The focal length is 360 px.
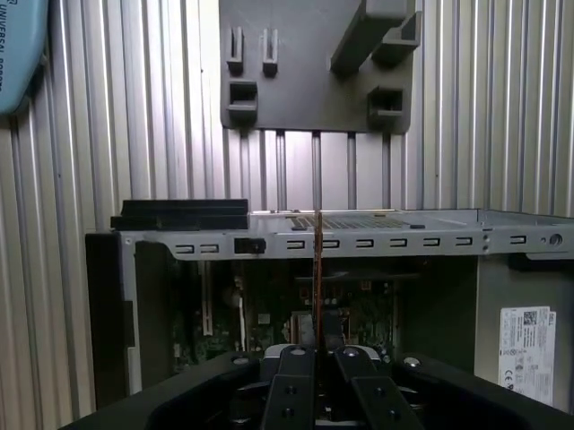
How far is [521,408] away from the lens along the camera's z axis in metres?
0.081

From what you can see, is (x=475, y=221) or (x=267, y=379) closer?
(x=267, y=379)

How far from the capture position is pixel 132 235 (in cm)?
22.2

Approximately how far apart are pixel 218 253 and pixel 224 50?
0.242 m

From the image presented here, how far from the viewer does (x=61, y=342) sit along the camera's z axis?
38.7cm

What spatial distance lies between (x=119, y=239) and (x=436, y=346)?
0.275 metres

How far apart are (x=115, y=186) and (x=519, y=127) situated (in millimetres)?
455

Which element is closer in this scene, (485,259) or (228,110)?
(485,259)

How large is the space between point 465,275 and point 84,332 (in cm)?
38.7

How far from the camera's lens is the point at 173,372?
1.241ft

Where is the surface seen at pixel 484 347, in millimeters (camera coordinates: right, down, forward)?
(143, 93, 255)

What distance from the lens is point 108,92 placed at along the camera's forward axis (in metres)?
0.368

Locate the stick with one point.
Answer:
(317, 278)

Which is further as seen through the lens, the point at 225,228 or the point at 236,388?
the point at 225,228

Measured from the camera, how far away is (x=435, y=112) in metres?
0.392

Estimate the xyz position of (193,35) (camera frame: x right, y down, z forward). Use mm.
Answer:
(-99, -193, 370)

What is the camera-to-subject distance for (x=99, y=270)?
0.719ft

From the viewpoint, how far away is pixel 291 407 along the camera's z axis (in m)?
0.082
